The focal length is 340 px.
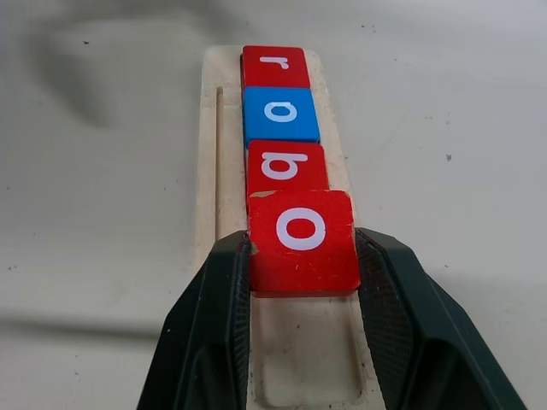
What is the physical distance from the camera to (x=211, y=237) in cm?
12.4

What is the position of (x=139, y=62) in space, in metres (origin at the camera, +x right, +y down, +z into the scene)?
(-0.067, -0.075, 0.174)

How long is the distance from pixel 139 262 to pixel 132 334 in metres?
0.02

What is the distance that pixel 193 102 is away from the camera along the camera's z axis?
0.536ft

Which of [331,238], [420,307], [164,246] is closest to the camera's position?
[420,307]

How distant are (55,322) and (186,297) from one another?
66mm

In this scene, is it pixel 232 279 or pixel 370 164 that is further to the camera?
pixel 370 164

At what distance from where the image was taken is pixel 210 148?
14.5 centimetres

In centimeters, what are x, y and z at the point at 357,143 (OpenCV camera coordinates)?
(4.2, -2.9, 15.8)

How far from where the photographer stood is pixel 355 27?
0.21 meters

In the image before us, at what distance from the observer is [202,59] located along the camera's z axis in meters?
0.18

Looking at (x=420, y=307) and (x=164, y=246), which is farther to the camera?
(x=164, y=246)

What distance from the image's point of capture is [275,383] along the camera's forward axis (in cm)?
10.1

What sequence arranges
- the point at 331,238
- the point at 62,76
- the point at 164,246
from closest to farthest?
the point at 331,238 < the point at 164,246 < the point at 62,76

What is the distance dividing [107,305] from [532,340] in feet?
0.48

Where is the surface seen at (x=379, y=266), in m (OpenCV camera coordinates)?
(0.026, 0.014, 0.077)

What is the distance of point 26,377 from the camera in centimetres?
9.8

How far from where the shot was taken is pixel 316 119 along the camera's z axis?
0.15m

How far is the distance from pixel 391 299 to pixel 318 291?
24 mm

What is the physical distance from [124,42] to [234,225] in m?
0.13

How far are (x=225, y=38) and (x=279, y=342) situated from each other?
165mm

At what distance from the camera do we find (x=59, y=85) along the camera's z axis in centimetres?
16.1
